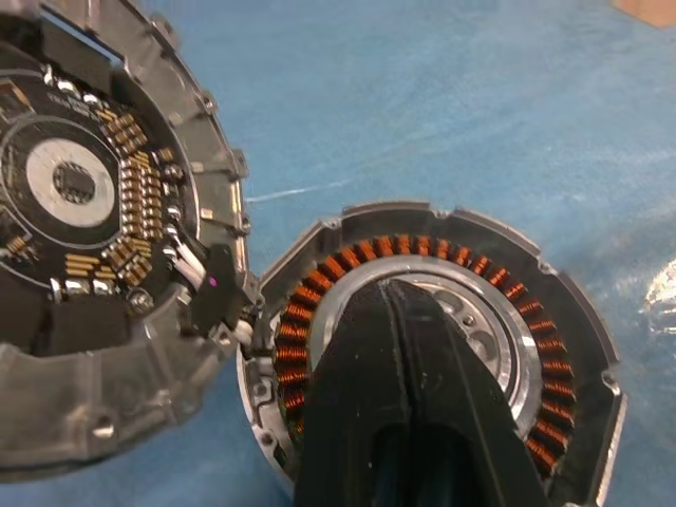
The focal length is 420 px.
Which is further into the scene, the point at (600,64) or the point at (435,284)? Answer: the point at (600,64)
The point at (283,393) closer than the point at (266,120)? Answer: yes
Checking: how far is the point at (262,257) from my camera right now? In centimetres, please. Roughly is fine. Answer: Around 16 cm.
